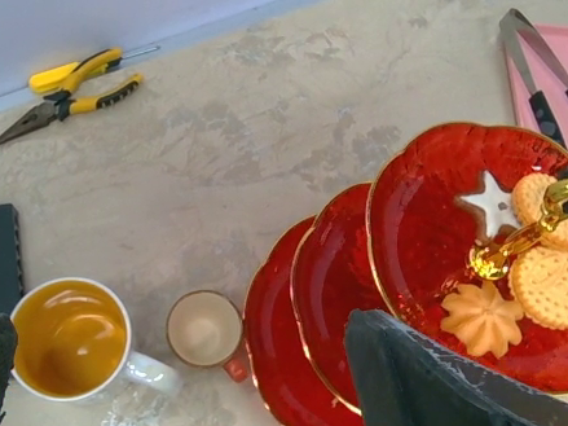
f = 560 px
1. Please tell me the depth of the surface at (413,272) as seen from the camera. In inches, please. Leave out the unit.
12.1
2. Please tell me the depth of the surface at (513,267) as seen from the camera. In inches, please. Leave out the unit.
12.5
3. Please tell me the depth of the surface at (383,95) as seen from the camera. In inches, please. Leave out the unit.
25.2
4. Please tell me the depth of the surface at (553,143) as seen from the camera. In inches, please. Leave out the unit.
13.4
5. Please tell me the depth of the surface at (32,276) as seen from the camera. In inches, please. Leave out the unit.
19.5
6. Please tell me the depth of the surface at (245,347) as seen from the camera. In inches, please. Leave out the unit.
20.0
